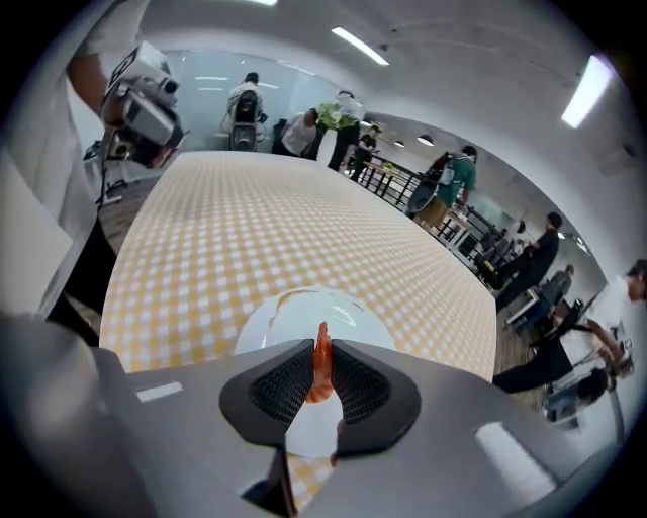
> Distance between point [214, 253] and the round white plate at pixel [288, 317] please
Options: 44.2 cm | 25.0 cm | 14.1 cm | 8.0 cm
14.1 cm
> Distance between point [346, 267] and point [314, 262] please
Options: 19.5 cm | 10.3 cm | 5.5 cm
5.5 cm
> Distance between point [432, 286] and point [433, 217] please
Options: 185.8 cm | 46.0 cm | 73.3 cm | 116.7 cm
185.8 cm
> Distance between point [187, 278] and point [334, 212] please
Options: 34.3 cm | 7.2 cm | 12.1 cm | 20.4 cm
34.3 cm
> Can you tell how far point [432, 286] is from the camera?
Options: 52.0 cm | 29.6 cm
29.6 cm
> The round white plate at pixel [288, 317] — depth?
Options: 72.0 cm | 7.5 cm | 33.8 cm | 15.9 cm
15.9 cm
